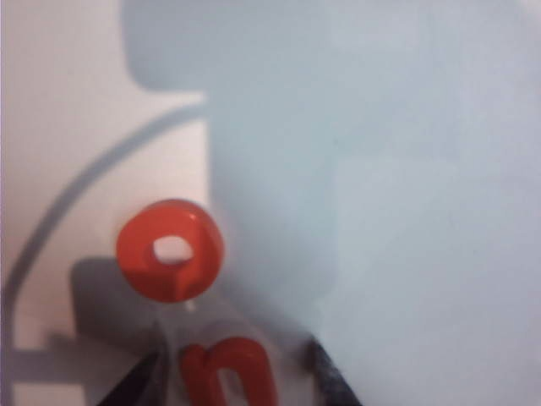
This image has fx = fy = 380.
Range to pixel (237, 164)?
=> 8.8cm
Would you say pixel (496, 161) lies more than 14cm from where the camera is? True or false?
=> False
Could you work out the distance between pixel (237, 164) and pixel (251, 102)?
=> 1.4cm
Please determine how far apart pixel (384, 221) and pixel (35, 370) are.
=> 10.1cm
